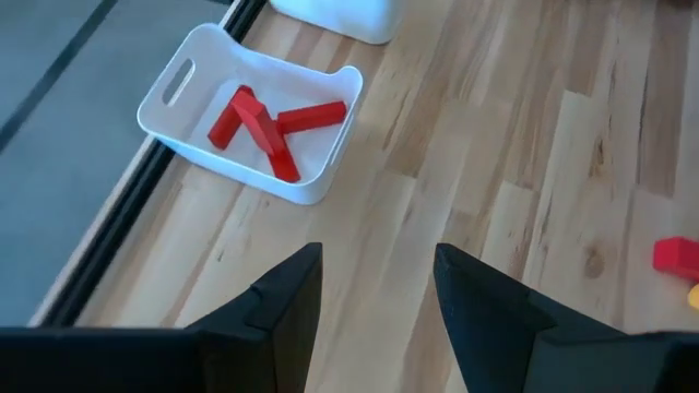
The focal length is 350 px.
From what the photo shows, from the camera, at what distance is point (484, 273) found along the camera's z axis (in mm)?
83

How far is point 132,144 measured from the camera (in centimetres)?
143.5

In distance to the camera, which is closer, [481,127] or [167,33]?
[481,127]

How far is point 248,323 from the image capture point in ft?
0.198

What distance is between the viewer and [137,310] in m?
0.358

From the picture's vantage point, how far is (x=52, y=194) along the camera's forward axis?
1378 millimetres

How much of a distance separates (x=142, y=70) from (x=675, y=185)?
183.5 centimetres

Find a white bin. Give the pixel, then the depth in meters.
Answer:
(317, 180), 0.317 meters

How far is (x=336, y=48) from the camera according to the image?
45.9cm

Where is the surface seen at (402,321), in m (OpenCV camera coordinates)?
(0.050, 0.119, 0.346)

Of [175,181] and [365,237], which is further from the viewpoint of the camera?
[175,181]

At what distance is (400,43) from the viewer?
0.459 meters

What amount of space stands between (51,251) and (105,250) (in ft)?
4.194

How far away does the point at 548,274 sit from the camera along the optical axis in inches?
14.00

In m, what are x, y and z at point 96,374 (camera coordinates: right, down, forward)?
(-0.026, 0.018, 0.036)

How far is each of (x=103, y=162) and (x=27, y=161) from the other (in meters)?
0.322

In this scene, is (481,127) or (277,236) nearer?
(277,236)

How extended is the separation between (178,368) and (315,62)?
1.511 ft
